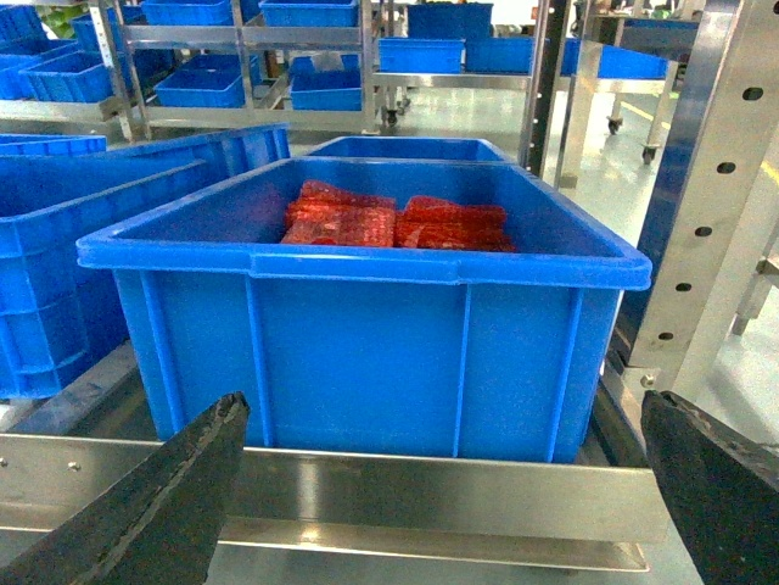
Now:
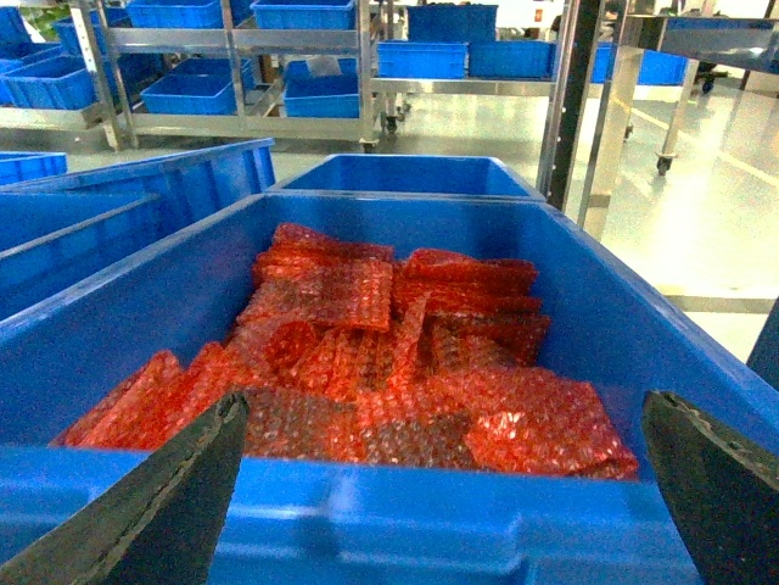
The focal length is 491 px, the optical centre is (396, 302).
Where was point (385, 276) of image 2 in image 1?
[389, 216]
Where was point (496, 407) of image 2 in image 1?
hidden
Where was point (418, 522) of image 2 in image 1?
[410, 260]
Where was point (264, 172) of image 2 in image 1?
[282, 151]
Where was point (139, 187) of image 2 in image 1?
[189, 154]
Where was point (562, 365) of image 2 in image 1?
hidden
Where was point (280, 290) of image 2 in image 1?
[308, 227]
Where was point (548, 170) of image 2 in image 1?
[526, 146]
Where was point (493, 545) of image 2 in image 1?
[446, 273]
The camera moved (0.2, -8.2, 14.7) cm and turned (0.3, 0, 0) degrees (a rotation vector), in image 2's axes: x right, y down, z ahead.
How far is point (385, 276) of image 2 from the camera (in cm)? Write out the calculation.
In image 1: (389, 216)
Lens distortion: small
Corrected for the turn = (389, 216) rotated by (-0.3, 0, 0) degrees = (389, 219)
Disparity in y = 219 - 276 = -57 px
Pixels from centre = 219 - 302 = -83 px
Depth = (focal length × move down - pixels from centre × move ahead) / disparity = (491 × (-8.2) - (-83) × 14.7) / (-57) = (-4026.2 - (-1220.1)) / (-57) = -2806.1 / (-57) = 49.2 cm
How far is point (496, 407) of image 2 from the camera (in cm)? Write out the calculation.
In image 1: hidden, so can't triangulate
Depth ≈ 28.6 cm
